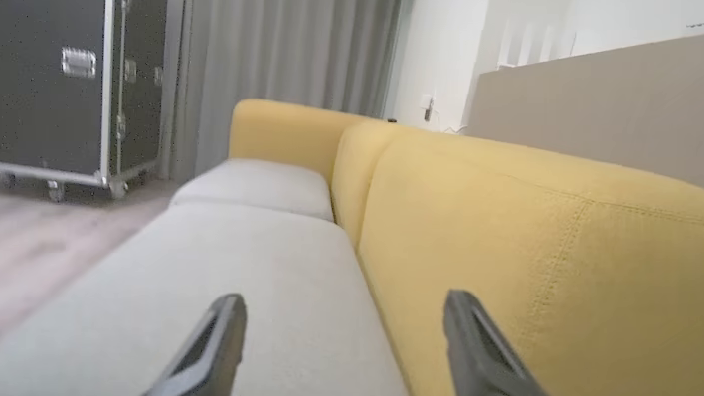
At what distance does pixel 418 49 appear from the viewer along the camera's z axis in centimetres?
277.5

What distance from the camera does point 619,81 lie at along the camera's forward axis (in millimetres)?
935

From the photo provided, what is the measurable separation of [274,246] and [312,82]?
2.586 meters

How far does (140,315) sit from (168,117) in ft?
9.956

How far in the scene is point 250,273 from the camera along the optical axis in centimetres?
90.4

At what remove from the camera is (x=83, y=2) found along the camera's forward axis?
2283mm

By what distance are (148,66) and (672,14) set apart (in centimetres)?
258.7

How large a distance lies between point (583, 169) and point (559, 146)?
0.576m

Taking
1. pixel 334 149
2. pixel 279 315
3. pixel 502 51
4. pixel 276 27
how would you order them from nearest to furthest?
pixel 279 315 → pixel 502 51 → pixel 334 149 → pixel 276 27

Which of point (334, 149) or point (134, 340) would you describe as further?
point (334, 149)

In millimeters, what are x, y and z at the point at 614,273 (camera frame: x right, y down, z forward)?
(248, 71, 465)

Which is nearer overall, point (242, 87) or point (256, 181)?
point (256, 181)

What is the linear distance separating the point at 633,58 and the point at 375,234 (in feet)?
2.202

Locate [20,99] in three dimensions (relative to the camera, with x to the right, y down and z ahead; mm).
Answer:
(-1564, -467, 2323)

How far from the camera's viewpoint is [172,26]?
11.128 ft

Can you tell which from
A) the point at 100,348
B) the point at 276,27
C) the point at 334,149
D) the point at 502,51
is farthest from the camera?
the point at 276,27

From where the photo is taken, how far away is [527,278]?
0.499 metres

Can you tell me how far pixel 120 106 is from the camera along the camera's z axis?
250.6 cm

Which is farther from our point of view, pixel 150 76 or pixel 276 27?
pixel 276 27

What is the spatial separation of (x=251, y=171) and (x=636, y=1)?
4.974 feet

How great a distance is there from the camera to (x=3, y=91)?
2.310 metres

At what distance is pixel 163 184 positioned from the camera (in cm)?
332.8

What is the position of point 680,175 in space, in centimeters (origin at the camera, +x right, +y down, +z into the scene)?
(48.1, -3.2, 73.6)
